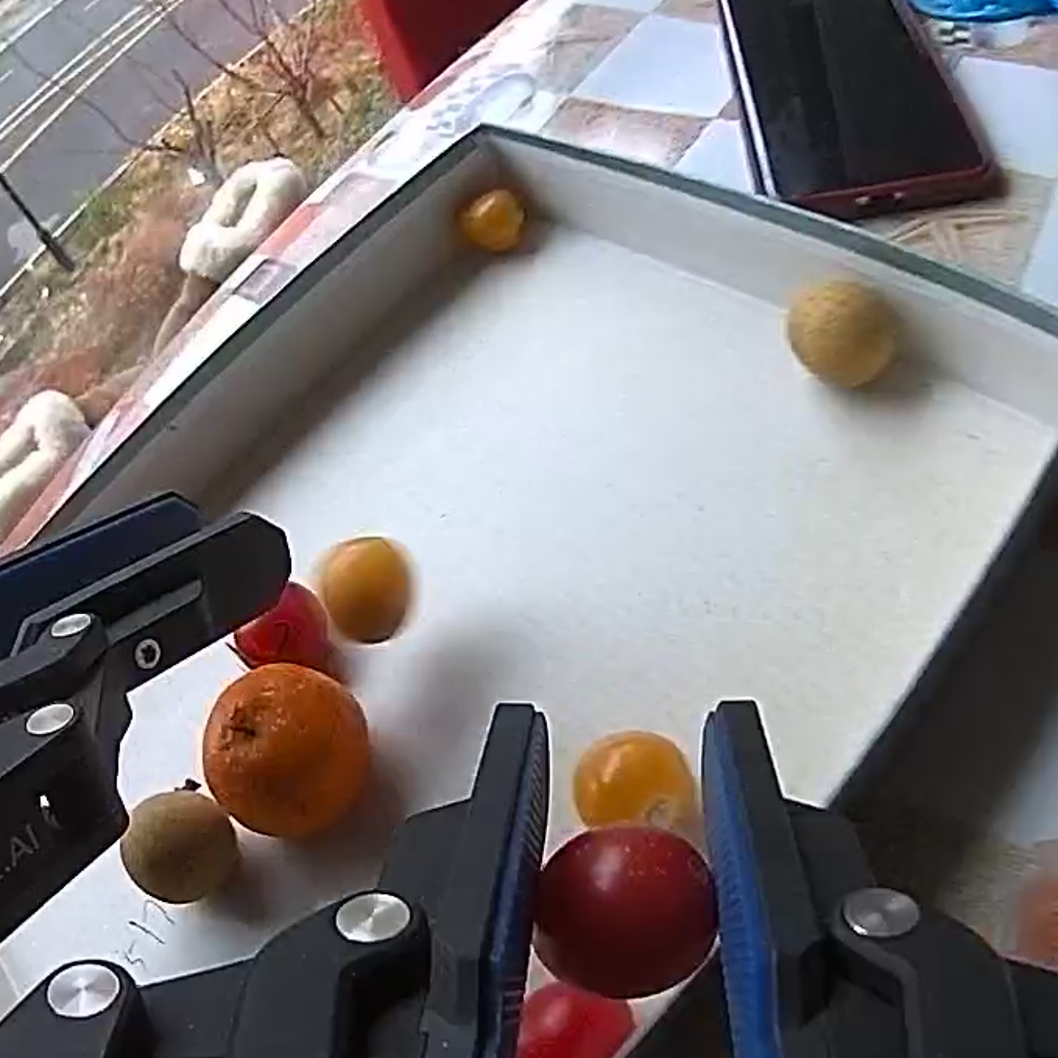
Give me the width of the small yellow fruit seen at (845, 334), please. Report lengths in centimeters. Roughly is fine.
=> Approx. 3 centimeters
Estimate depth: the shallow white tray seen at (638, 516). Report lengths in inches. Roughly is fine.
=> Approx. 9 inches
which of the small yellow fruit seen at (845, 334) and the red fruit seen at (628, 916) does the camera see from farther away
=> The small yellow fruit
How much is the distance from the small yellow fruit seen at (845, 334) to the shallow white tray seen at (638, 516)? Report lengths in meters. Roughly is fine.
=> Approx. 0.07 meters
